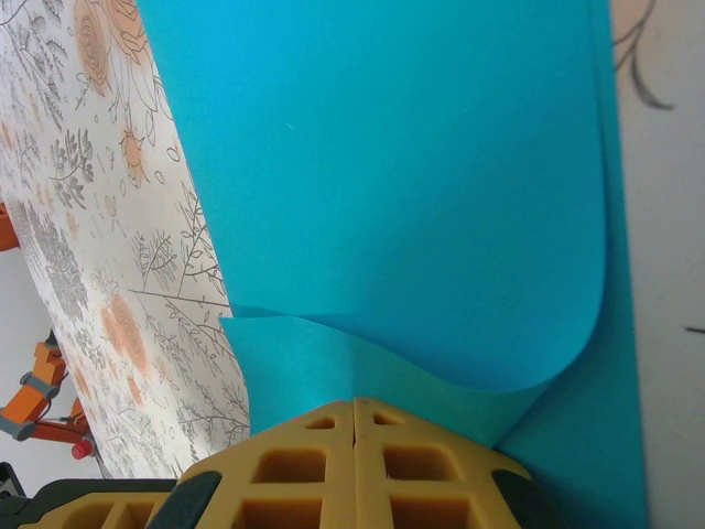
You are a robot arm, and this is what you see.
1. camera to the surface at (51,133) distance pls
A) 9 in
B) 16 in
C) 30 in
A
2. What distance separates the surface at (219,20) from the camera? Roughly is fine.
3 in
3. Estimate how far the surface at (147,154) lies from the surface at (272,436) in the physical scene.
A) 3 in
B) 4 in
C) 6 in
B
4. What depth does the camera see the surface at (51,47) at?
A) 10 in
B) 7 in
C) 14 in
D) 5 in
B
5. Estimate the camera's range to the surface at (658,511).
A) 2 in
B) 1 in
A
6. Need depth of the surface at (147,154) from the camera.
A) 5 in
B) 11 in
A
